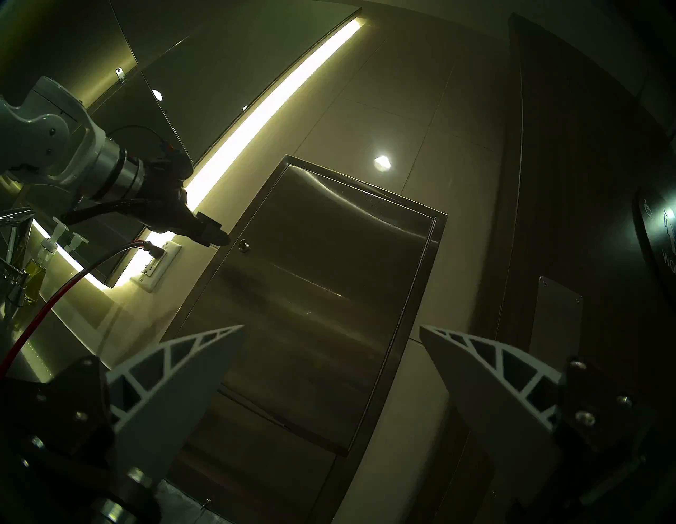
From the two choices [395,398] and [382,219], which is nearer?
[395,398]

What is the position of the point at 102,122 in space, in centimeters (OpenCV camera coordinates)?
(-80.5, -47.8, 71.7)

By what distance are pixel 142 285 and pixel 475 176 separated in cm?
85.0

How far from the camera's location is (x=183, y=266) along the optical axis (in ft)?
1.772

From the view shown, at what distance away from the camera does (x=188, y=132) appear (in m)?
0.634

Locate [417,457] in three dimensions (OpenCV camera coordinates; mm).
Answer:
(148, 349, 407)

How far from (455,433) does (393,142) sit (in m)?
0.696

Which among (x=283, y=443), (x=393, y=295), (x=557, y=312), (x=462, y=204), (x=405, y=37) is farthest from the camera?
(x=405, y=37)

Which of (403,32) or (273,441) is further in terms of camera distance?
(403,32)

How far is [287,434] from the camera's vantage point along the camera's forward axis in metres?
0.418

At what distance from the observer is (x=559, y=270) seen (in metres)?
0.287

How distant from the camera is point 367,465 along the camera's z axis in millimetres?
403

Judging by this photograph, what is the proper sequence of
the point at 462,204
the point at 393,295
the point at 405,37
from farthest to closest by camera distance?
the point at 405,37 → the point at 462,204 → the point at 393,295

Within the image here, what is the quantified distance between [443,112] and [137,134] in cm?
94.8

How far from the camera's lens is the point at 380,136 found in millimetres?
698

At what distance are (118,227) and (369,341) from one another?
602 mm

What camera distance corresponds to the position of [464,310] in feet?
1.676

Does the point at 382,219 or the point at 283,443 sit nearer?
the point at 283,443

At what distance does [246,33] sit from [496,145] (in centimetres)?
103.3

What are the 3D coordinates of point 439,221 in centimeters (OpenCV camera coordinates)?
(24.8, -9.0, 58.9)

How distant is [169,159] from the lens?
0.323 metres

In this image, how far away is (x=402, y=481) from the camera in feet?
1.283

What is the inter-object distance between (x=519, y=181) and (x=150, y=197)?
1.666ft
